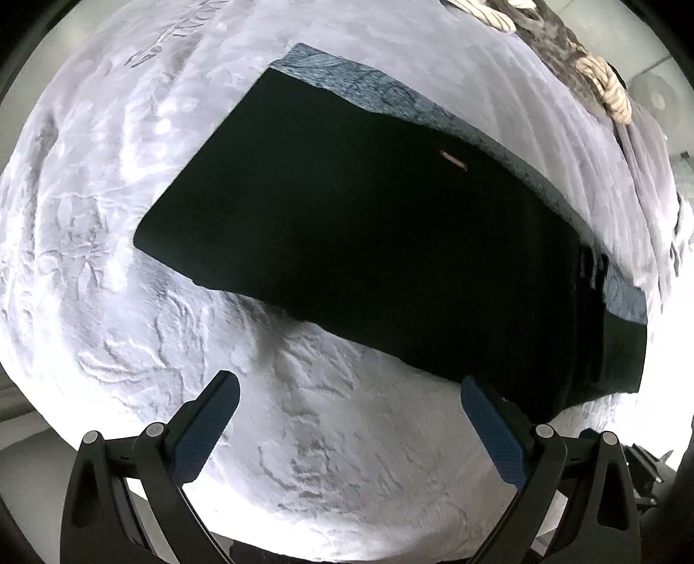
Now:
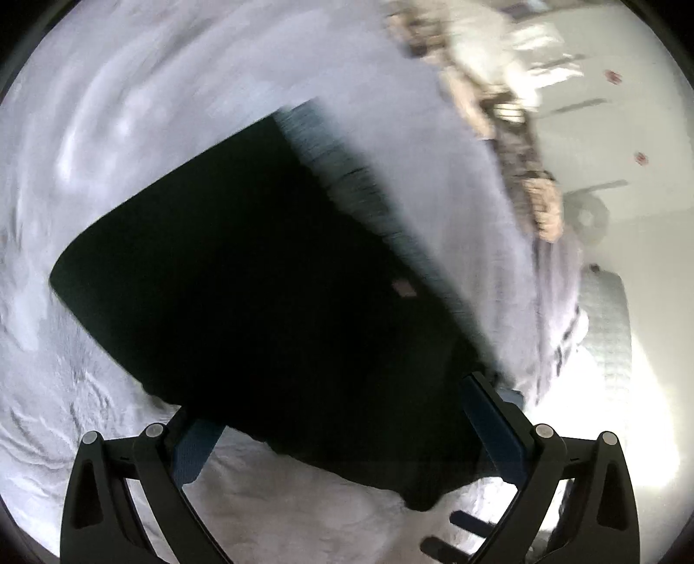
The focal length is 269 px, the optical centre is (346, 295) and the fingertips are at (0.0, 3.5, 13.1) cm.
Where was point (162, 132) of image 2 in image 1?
[193, 116]
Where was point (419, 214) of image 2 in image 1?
[459, 103]
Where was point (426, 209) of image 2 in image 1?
[465, 98]
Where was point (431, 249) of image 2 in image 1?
[479, 125]
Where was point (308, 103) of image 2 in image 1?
[299, 44]
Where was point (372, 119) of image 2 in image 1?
[375, 39]
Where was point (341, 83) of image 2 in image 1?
[333, 25]
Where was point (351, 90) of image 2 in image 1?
[344, 27]
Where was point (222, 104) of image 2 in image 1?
[233, 80]
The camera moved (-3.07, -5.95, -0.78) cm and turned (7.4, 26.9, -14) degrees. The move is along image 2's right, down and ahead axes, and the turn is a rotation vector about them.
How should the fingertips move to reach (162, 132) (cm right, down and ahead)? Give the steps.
Match in image 1: (193, 116)
Lens distortion: too large to triangulate
Depth ≈ 12.0 cm
Right of the camera ≈ -12.0 cm
Down from the camera ≈ -10.6 cm
Offset = (right, down, depth) - fingertips = (-12.0, -10.6, 12.0) - (0.0, 3.5, 13.1) = (-12.0, -14.1, -1.1) cm
Between the fingers? no
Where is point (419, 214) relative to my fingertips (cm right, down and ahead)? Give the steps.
Match in image 1: (459, 103)
Lens distortion: too large to triangulate
Depth ≈ 26.6 cm
Right of the camera ≈ 7.7 cm
Down from the camera ≈ -8.6 cm
Offset = (right, down, depth) - fingertips = (7.7, -8.6, 26.6) - (0.0, 3.5, 13.1) = (7.7, -12.1, 13.5) cm
Between the fingers? no
